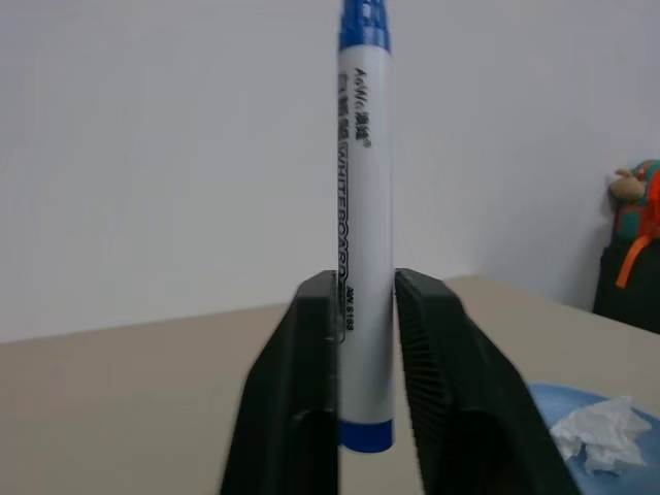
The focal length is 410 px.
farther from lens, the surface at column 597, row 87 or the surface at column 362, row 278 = The surface at column 597, row 87.
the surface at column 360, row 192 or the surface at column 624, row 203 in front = The surface at column 360, row 192.
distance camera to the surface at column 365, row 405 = 9.5 cm.
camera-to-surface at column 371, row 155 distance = 9.5 cm.
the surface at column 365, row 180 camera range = 9.5 cm.
